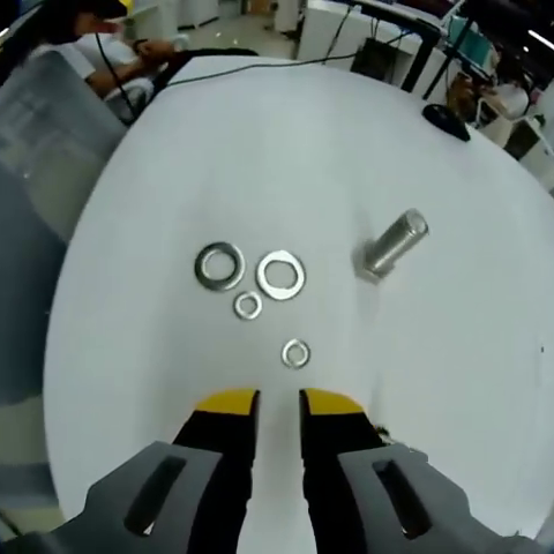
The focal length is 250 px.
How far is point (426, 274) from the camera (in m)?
0.181
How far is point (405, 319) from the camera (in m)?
0.166
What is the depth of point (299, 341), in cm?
15.6
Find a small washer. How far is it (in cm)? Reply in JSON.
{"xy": [251, 294], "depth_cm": 16.3}
